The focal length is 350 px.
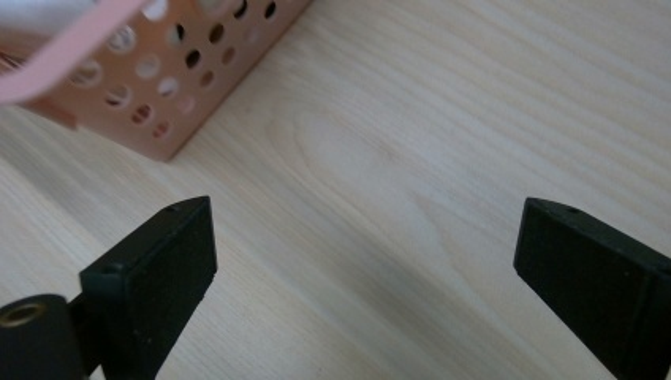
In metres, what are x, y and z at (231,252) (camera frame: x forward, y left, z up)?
(0.158, 0.047, -0.029)

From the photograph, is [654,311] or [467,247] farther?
[467,247]

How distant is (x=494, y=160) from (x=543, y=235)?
85 mm

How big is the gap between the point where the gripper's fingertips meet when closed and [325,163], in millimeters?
58

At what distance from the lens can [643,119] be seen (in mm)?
162

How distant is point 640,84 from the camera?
0.545ft

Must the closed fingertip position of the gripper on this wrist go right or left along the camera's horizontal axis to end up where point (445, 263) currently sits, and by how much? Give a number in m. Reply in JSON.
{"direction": "right", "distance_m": 0.040}

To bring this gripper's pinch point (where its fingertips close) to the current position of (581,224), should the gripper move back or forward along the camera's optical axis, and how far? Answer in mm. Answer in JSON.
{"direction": "back", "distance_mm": 35}

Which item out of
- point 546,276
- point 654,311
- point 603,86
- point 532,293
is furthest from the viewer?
point 603,86

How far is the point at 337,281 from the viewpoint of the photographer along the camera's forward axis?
153 mm

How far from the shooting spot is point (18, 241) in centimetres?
16.5

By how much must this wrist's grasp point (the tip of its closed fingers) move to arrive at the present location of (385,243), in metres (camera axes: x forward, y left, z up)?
(0.043, -0.014, -0.018)

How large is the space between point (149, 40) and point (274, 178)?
75 millimetres

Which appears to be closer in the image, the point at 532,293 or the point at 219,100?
the point at 532,293

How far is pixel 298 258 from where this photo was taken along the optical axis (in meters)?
0.156

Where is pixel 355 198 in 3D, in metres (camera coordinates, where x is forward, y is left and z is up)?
(0.161, -0.010, -0.004)

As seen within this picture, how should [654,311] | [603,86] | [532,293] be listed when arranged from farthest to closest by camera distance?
1. [603,86]
2. [532,293]
3. [654,311]

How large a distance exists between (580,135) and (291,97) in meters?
0.140

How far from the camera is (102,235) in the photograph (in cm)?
16.4

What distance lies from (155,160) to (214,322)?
0.263ft

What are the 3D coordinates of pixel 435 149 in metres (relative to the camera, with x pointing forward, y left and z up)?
(0.164, -0.048, 0.019)

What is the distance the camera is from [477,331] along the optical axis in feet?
0.473

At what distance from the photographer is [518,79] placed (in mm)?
170

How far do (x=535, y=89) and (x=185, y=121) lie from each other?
6.66 inches

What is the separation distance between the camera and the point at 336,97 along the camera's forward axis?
0.174m

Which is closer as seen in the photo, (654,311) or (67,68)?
(654,311)

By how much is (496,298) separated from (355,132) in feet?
0.321
